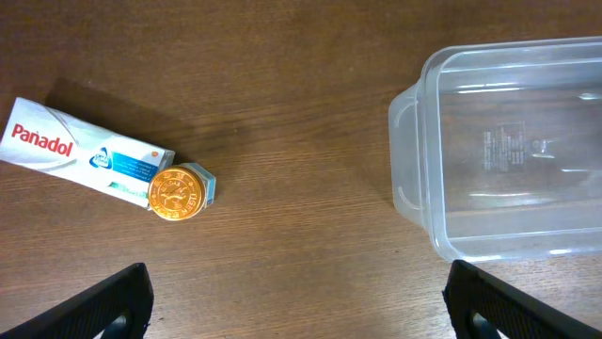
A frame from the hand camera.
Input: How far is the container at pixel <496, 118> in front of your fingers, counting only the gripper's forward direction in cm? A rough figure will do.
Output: 21
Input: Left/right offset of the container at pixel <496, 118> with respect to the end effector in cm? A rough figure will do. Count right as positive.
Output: +18
